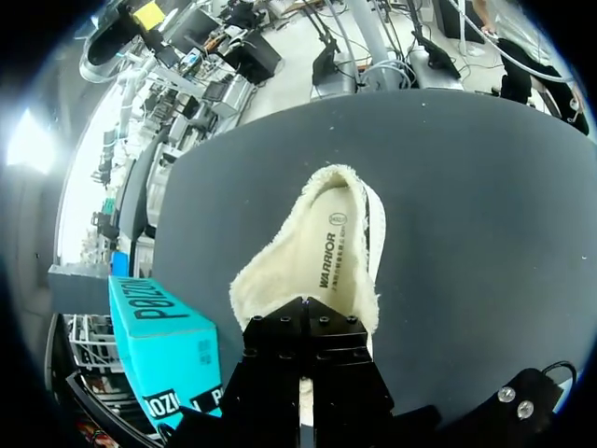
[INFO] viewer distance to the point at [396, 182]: 7.1 in
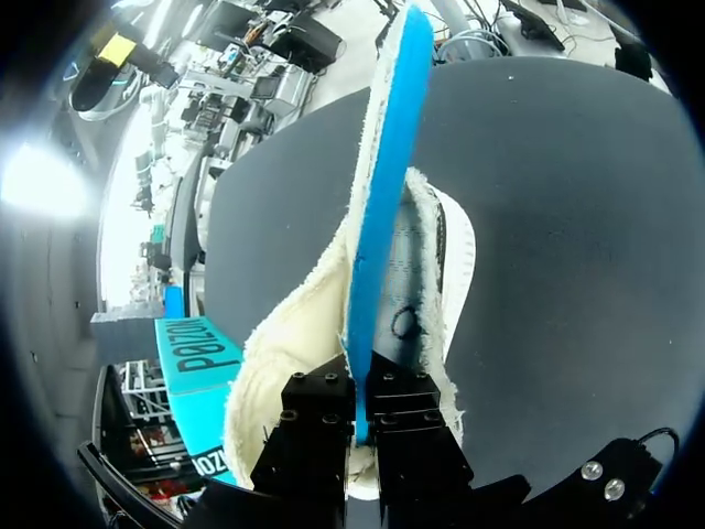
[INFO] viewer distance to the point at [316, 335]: 4.7 in
